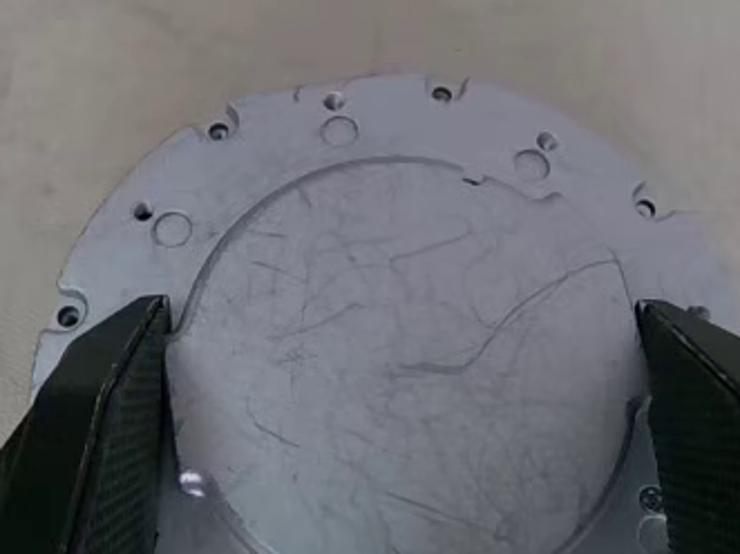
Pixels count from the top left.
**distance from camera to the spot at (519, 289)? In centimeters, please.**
10.6 cm.

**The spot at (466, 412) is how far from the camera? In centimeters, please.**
10.0 cm.

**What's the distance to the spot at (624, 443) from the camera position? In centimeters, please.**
10.2 cm.

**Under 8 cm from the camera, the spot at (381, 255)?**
No.

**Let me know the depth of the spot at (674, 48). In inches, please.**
7.1 in.

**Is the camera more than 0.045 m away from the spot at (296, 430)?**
Yes.

